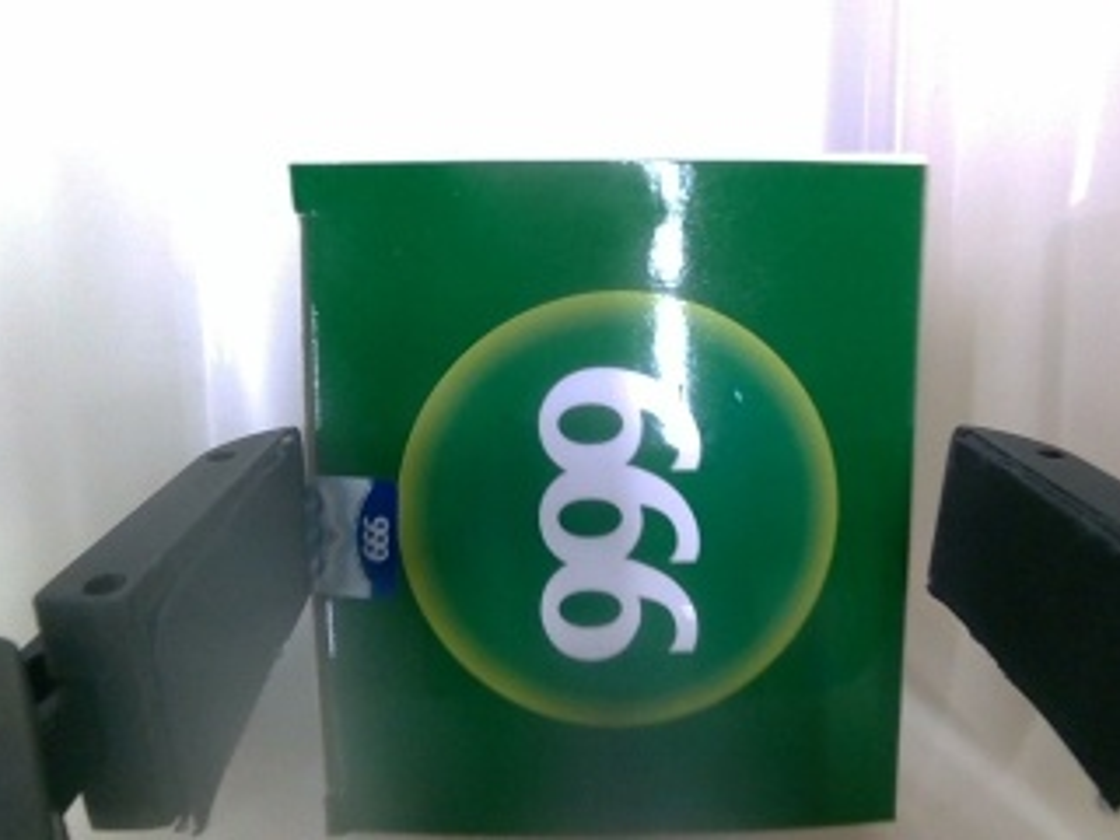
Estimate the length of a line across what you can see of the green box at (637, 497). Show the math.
Physical span ≈ 5.9 cm
Opposite edges: (358, 497), (908, 497)
Apparent span = 908 − 358 = 550 px
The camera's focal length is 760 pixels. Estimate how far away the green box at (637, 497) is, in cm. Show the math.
Depth = focal length × physical span / apparent span = 760 × 5.9 / 550 = 8.2 cm
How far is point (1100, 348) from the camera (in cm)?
17.9
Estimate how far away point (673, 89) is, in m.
0.176
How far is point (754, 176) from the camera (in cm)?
7.7
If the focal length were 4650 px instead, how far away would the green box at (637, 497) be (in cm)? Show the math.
Depth = focal length × physical span / apparent span = 4650 × 5.9 / 550 = 49.9 cm
